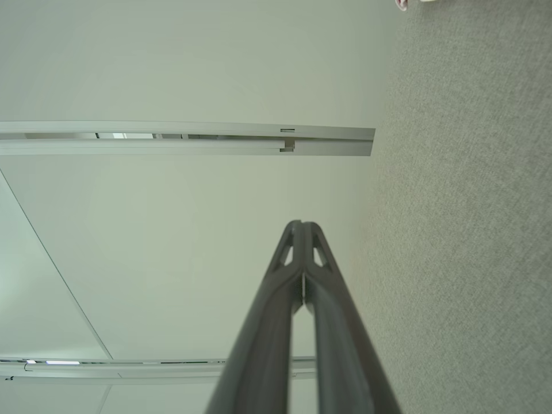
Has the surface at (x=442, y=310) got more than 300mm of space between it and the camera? No.
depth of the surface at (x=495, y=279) Approx. 158mm.
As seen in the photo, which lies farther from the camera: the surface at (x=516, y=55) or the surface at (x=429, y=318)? The surface at (x=429, y=318).
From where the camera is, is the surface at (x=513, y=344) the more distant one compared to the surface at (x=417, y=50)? No.
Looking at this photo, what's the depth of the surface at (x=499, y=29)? Approx. 152mm.
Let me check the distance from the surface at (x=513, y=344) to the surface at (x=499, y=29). Approx. 180mm.
